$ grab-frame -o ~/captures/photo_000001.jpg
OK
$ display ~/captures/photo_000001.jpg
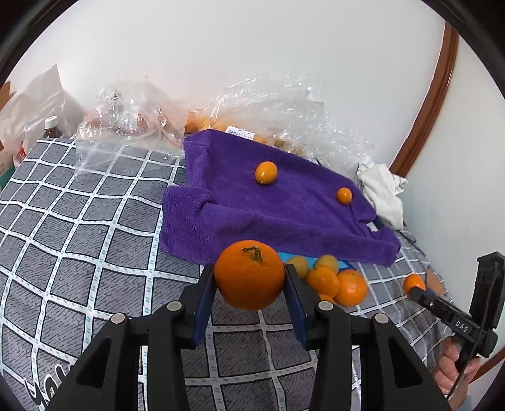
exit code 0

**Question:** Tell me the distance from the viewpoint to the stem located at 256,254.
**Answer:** approx. 10.3cm

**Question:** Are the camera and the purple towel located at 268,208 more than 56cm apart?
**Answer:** no

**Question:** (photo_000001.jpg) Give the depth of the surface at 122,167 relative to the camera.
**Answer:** approx. 19.7cm

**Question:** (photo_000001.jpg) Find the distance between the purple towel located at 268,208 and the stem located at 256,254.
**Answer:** approx. 14.7cm

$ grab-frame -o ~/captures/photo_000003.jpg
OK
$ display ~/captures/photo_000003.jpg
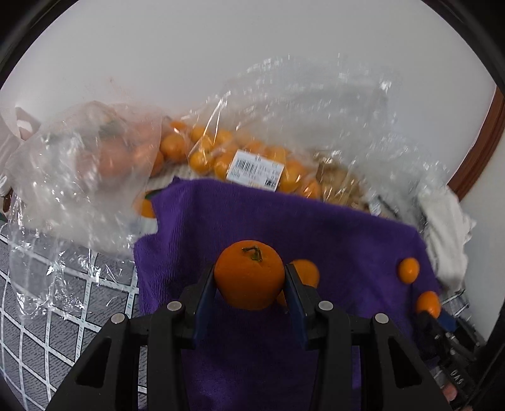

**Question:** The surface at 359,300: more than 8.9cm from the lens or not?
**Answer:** yes

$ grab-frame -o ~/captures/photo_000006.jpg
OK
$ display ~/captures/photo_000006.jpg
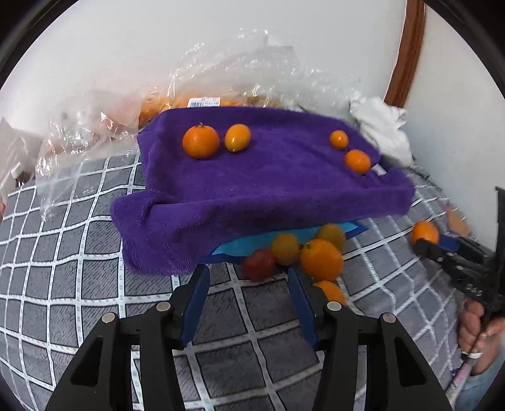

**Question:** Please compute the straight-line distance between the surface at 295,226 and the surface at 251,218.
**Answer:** approx. 4.5cm

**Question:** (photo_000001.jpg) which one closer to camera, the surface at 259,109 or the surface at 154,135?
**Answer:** the surface at 154,135

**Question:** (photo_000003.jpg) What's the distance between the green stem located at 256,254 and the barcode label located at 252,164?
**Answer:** approx. 13.3cm

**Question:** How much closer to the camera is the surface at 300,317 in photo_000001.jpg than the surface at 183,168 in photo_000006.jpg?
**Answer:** 12.5cm

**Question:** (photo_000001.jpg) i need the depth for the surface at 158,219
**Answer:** approx. 16.8cm

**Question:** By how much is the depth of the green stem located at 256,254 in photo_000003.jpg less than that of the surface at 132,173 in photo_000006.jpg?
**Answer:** 8.0cm

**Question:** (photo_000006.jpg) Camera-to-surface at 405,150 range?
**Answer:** approx. 28.3cm

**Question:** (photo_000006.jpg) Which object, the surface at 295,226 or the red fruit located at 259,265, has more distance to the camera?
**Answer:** the surface at 295,226

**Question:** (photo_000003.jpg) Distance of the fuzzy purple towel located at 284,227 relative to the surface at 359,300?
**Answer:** approx. 11.1cm

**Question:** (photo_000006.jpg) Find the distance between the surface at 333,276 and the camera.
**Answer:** approx. 12.7cm

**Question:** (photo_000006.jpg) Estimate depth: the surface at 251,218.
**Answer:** approx. 14.2cm

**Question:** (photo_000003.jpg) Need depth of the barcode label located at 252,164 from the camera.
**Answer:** approx. 21.1cm

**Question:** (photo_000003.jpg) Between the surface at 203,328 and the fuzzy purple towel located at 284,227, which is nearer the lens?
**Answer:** the surface at 203,328

